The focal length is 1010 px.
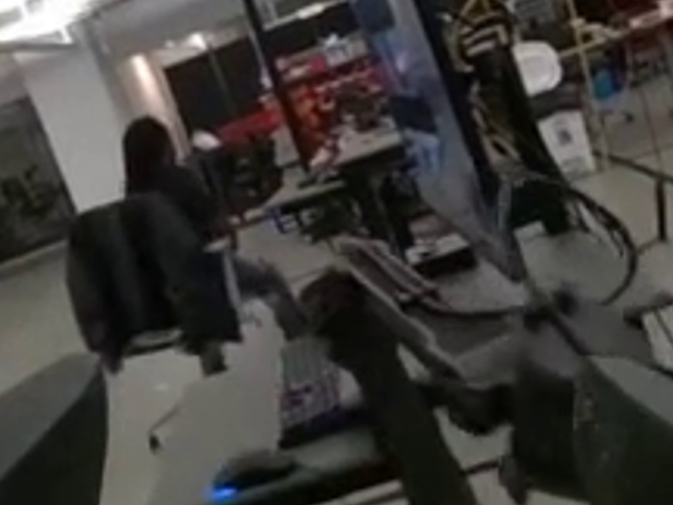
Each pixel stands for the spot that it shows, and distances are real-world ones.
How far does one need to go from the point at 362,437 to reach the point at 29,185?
4338 mm

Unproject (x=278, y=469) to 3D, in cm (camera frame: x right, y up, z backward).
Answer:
(-8.3, -29.9, -141.5)

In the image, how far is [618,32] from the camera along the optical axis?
5758 mm

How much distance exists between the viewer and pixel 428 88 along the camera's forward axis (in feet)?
4.305

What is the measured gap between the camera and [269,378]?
1.790m

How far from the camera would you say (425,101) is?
1.357m

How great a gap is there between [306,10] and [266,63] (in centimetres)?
36.1

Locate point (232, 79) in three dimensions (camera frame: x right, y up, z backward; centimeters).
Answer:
(-58.2, 94.9, -551.3)

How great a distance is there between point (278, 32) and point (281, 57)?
134 millimetres

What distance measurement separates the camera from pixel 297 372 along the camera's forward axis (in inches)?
69.18

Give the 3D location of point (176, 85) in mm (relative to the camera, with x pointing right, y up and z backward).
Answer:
(-885, 912, -5474)

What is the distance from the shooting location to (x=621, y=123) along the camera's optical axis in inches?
247.59

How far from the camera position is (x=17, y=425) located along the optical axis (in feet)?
0.277

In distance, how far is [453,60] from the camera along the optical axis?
1.205m

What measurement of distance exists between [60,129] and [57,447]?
554.2 centimetres

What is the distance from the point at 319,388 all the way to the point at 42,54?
165.65 inches

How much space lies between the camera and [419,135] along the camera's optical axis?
1.466m
